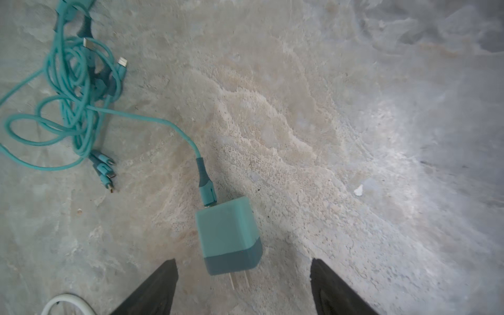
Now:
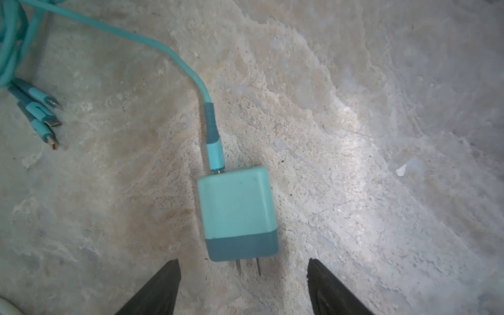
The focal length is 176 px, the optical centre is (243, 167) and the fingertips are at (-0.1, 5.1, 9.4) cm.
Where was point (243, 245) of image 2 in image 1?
[229, 261]
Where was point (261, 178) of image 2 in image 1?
[239, 207]
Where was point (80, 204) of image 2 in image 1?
[127, 229]
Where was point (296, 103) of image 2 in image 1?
[263, 144]
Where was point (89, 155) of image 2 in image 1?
[131, 195]
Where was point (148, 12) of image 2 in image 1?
[163, 97]
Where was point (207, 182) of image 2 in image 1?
[200, 214]
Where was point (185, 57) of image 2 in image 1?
[186, 122]
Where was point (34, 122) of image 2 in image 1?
[101, 176]
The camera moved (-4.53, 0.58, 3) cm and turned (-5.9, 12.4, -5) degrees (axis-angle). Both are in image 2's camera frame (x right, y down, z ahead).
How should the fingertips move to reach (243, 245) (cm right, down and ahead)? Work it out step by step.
Match in image 1: (229, 261)
Lens distortion: small
Corrected for the turn = (229, 261) rotated by (5.9, -12.4, 5) degrees = (184, 239)
Parallax in x = 184 − 243 = -59 px
Pixels from centre = 184 − 243 = -59 px
Depth = (focal length × move right − pixels from centre × move ahead) ÷ parallax = (176 × (-4.53) − (-59) × 3) ÷ (-59) = (-797.28 − (-177)) ÷ (-59) = -620.28 ÷ (-59) = 10.5 cm
Right of the camera ≈ 0.0 cm
Down from the camera ≈ 4.3 cm
Offset = (right, down, depth) − fingertips = (0.0, 4.3, 10.5) − (-0.1, 5.1, 9.4) = (0.1, -0.8, 1.1) cm
If I closed now, would that point be between the fingertips? maybe
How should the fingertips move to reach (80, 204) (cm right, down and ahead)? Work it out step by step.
Match in image 1: (127, 229)
Lens distortion: small
Corrected for the turn = (127, 229) rotated by (5.9, -12.4, 5) degrees = (62, 206)
Parallax in x = 62 − 80 = -18 px
Pixels from centre = 62 − 243 = -181 px
Depth = (focal length × move right − pixels from centre × move ahead) ÷ parallax = (176 × (-4.53) − (-181) × 3) ÷ (-18) = (-797.28 − (-543)) ÷ (-18) = -254.28 ÷ (-18) = 14.1 cm
Right of the camera ≈ -13.0 cm
Down from the camera ≈ 2.7 cm
Offset = (right, down, depth) − fingertips = (-13.0, 2.7, 14.1) − (-0.1, 5.1, 9.4) = (-12.9, -2.4, 4.7) cm
If I closed now, would that point be between the fingertips? no
